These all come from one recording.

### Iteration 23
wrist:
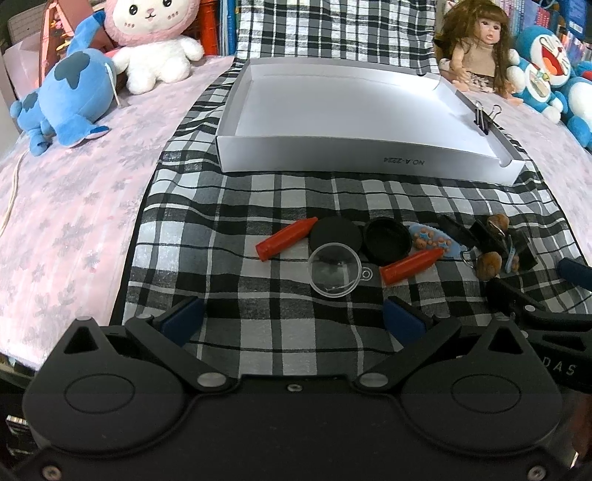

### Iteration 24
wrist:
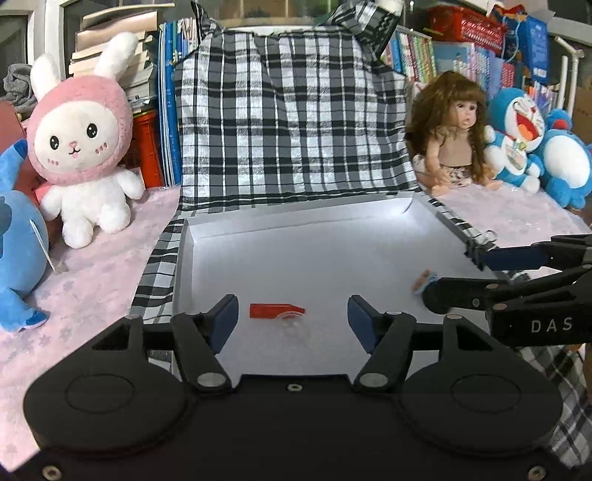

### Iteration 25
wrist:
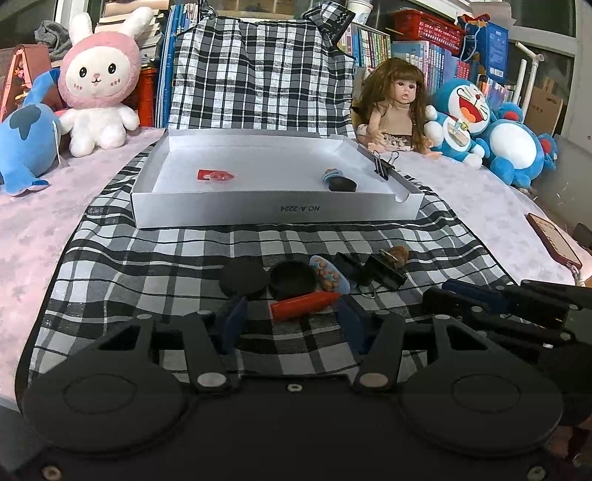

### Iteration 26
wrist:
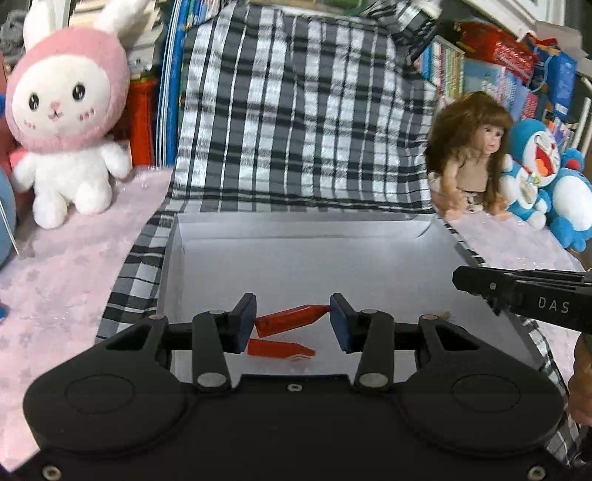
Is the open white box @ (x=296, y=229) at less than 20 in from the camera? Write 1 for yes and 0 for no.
1
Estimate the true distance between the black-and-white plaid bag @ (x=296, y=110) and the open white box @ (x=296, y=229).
approximately 7.0 in
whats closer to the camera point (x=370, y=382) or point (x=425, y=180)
point (x=370, y=382)
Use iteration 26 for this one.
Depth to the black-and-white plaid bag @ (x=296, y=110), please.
approximately 13.7 in
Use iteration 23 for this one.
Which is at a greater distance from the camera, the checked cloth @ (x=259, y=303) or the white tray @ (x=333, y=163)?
the white tray
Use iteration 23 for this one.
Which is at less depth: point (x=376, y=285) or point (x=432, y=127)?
point (x=376, y=285)
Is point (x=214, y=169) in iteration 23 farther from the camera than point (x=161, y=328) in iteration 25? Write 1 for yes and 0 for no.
1
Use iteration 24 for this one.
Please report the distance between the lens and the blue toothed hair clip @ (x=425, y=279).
approximately 9.4 in
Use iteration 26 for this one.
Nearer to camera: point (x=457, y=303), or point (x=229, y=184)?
point (x=457, y=303)
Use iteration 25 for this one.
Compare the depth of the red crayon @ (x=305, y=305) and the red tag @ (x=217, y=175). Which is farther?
the red tag
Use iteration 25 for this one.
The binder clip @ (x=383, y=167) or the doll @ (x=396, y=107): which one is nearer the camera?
the binder clip
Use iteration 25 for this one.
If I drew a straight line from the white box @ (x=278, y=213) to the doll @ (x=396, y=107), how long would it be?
approximately 18.6 in
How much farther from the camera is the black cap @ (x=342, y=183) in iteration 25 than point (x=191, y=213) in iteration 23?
5.7 in
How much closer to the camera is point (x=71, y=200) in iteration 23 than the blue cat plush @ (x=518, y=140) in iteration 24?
8.9 in
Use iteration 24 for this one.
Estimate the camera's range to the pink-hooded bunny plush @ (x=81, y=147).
approximately 10.0 in
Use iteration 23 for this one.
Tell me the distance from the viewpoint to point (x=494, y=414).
approximately 1.5 in
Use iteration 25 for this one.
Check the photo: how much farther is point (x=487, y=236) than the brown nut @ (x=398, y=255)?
approximately 3.4 in
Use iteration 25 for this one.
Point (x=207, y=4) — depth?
approximately 17.9 in
